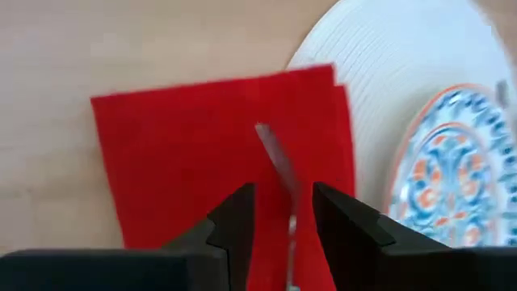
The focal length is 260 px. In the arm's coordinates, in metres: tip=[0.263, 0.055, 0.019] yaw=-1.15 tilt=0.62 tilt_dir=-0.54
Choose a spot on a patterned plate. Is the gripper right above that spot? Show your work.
Patterned plate: at (453, 199)
Spot straight below the gripper: (261, 188)
Offset right in the image: about 0.176 m
Offset up in the image: about -0.024 m
Image right, in the arm's axes = (cos(yaw), sin(yaw)) = (cos(-1.15), sin(-1.15)) = (0.408, -0.913)
Image up, in the arm's axes = (-sin(yaw), cos(yaw)) = (0.913, 0.408)
Move = offset right * image right + offset up * image up = 0.176 * (0.408, -0.913) + (-0.024) * (0.913, 0.408) = (0.050, -0.170) m
Target = tip + move = (0.263, 0.055) + (0.050, -0.170) = (0.313, -0.115) m
Distance to move = sqrt(0.050^2 + (-0.170)^2) = 0.177 m
Lined up (within 0.02 m)? 0.177 >= 0.02, so no
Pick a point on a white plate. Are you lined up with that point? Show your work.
White plate: at (406, 48)
Spot straight below the gripper: (261, 188)
Offset right in the image: about 0.120 m
Offset up in the image: about 0.090 m
Image right, in the arm's axes = (cos(yaw), sin(yaw)) = (cos(-1.15), sin(-1.15)) = (0.408, -0.913)
Image up, in the arm's axes = (-sin(yaw), cos(yaw)) = (0.913, 0.408)
Move = offset right * image right + offset up * image up = 0.120 * (0.408, -0.913) + 0.090 * (0.913, 0.408) = (0.131, -0.073) m
Target = tip + move = (0.263, 0.055) + (0.131, -0.073) = (0.394, -0.018) m
Distance to move = sqrt(0.131^2 + (-0.073)^2) = 0.150 m
Lined up (within 0.02 m)? 0.150 >= 0.02, so no
